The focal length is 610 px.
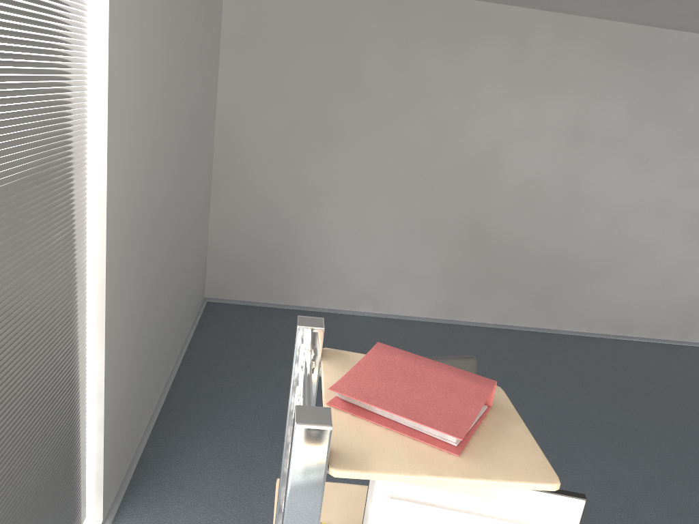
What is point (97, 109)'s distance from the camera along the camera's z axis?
2.34m

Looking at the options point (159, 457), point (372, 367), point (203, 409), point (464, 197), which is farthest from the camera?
point (464, 197)

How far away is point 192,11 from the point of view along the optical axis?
3812 mm

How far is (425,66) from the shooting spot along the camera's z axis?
536 centimetres

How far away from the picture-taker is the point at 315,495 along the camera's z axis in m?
1.18

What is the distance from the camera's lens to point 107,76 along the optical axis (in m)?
2.30

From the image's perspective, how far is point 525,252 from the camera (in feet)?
19.5

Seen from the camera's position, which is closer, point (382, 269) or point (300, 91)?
point (300, 91)

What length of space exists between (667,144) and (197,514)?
5201mm

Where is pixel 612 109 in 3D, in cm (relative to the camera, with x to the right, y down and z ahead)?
(243, -141, 559)

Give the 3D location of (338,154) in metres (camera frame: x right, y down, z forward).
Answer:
(-0.10, -0.98, 5.53)

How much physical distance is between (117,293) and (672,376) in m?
4.94

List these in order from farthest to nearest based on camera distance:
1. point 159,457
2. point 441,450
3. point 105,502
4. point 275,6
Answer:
point 275,6, point 159,457, point 105,502, point 441,450

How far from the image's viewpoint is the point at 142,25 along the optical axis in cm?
271

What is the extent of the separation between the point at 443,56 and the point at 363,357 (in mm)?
4409

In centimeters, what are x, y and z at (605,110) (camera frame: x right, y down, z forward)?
(237, -140, 559)

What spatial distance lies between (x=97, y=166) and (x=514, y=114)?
413 cm

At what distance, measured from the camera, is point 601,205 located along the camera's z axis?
5.85 meters

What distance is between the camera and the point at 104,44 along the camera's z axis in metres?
2.27

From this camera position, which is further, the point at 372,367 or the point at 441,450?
the point at 372,367

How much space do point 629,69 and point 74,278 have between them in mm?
5115

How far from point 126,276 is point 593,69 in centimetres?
455

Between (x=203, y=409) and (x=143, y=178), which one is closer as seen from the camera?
(x=143, y=178)
